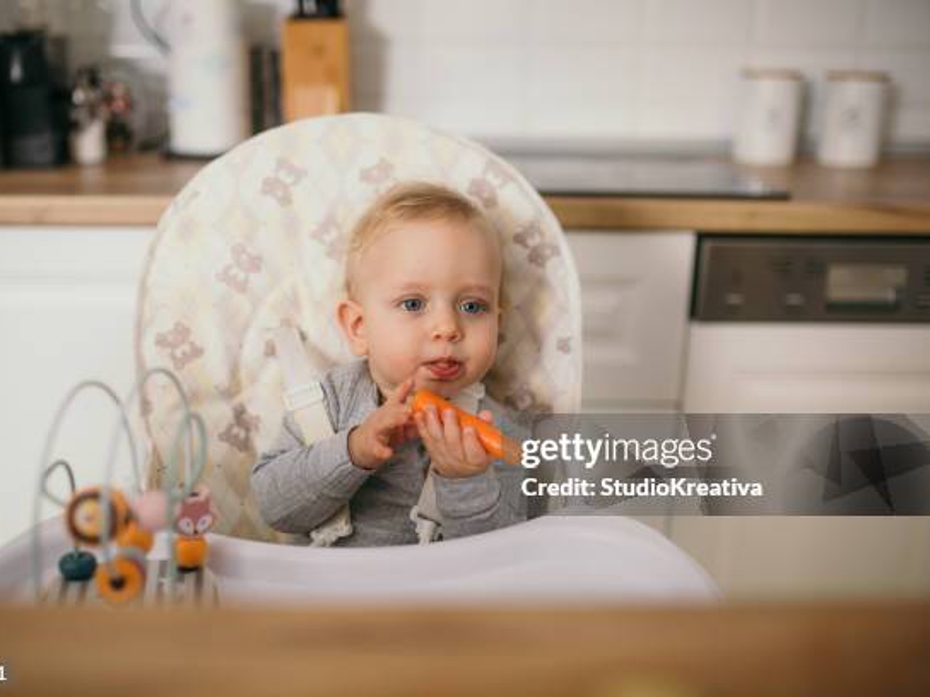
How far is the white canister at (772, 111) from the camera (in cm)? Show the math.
Edges: (773, 68), (762, 167)
Actual size ~ 18.5 cm
Size in pixels = sqrt((773 - 762)**2 + (167 - 68)**2) = 100 px
Focal length ~ 920 px
Distance = focal length * actual size / size in pixels = 920 * 18.5 / 100 = 170.2 cm
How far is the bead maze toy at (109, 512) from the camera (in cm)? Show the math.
Edges: (139, 371), (140, 603)
Actual size ~ 15.0 cm
Size in pixels = sqrt((140 - 139)**2 + (603 - 371)**2) = 232 px
Distance = focal length * actual size / size in pixels = 920 * 15.0 / 232 = 59.5 cm
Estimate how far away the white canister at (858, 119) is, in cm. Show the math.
Edges: (859, 70), (845, 169)
Actual size ~ 18.4 cm
Size in pixels = sqrt((859 - 845)**2 + (169 - 70)**2) = 100 px
Distance = focal length * actual size / size in pixels = 920 * 18.4 / 100 = 169.3 cm
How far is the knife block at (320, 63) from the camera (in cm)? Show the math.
Edges: (315, 18), (315, 116)
Actual size ~ 17.3 cm
Size in pixels = 116 - 18 = 98 px
Distance = focal length * actual size / size in pixels = 920 * 17.3 / 98 = 162.4 cm
